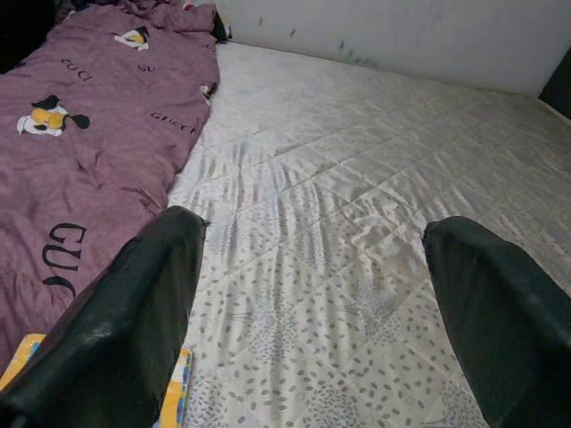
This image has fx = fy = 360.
Subtracting the depth of the spot at pixel <267, 230> from that of the spot at pixel <225, 146> gives 6 in.
For the spot at pixel <41, 321> versus the spot at pixel <70, 140>, the deeper object is the spot at pixel <70, 140>.
The camera's distance to the spot at pixel <484, 291> comes out to 3 in.
In the real scene, the spot at pixel <70, 140> and the spot at pixel <514, 402> are separated by 28 in, point to point.
Measured from the camera, the spot at pixel <165, 263> is 3 in away.
